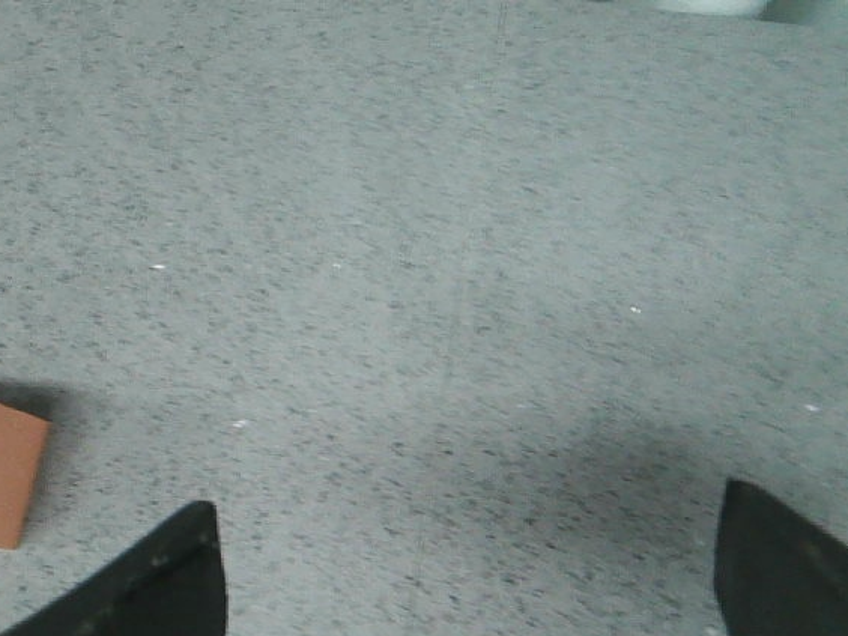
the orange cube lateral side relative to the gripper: Left.
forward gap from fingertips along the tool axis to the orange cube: 19 cm.
